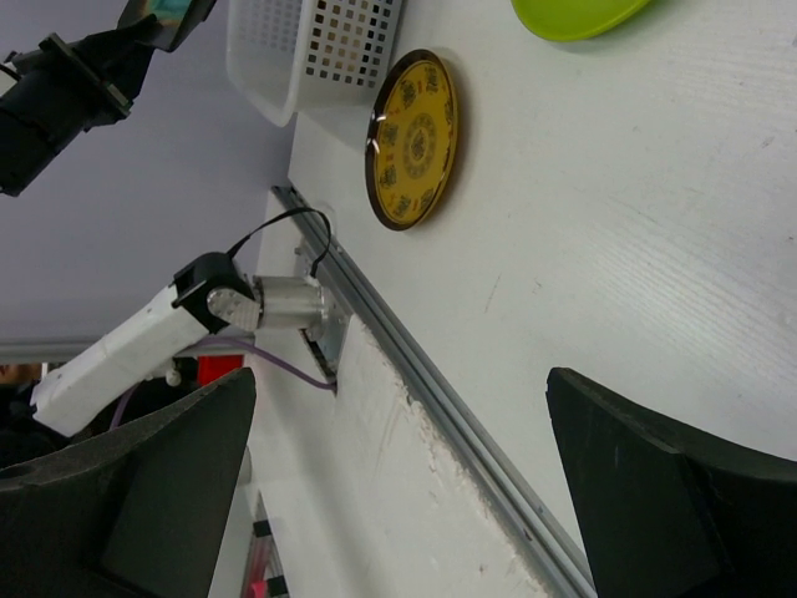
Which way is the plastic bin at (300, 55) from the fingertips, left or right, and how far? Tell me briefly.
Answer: 81 millimeters to the left.
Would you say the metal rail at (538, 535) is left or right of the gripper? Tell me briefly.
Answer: Right!
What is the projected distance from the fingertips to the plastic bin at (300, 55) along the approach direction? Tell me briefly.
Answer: Close to 341 millimeters.
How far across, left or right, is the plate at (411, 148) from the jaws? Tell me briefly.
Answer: Should be 11 millimeters to the right.
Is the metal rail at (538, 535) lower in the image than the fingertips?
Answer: Yes.
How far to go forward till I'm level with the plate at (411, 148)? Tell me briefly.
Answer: About 313 millimeters along the axis.
